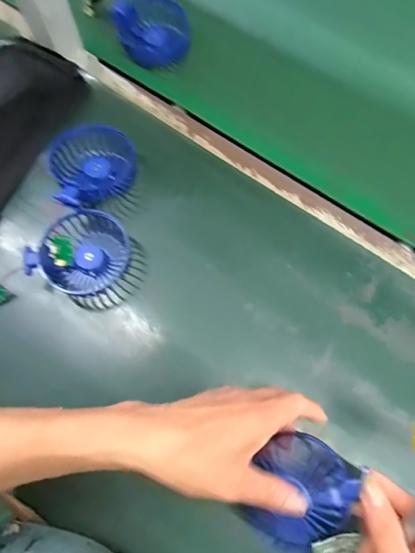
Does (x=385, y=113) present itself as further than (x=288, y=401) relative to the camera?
Yes

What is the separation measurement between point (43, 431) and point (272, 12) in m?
0.75

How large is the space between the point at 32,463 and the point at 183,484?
10.3cm

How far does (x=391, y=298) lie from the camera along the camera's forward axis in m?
0.39

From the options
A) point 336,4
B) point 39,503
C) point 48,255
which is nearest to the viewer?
point 39,503

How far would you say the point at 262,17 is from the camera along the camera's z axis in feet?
2.32

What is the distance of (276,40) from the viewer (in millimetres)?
730

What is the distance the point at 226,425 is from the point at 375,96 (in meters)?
0.76

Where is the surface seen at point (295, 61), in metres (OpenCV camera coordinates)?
(0.164, -0.393, 0.734)

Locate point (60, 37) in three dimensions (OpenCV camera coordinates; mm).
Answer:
(-166, -272, 480)

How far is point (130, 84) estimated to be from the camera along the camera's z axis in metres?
0.50

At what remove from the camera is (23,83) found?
44.5 cm

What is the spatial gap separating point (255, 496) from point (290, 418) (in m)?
0.06

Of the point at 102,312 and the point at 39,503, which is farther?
the point at 102,312

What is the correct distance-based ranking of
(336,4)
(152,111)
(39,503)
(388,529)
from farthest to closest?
(336,4)
(152,111)
(39,503)
(388,529)

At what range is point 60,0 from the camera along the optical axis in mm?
460

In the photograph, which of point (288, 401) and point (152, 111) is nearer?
point (288, 401)

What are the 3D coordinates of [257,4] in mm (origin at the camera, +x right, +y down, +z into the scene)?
(89, -463, 694)

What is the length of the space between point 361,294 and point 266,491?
22.6 centimetres

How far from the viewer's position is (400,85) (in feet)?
2.48

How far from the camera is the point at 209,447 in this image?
0.25 m

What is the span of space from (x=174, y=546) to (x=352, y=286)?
0.30 metres

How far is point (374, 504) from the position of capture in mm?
256
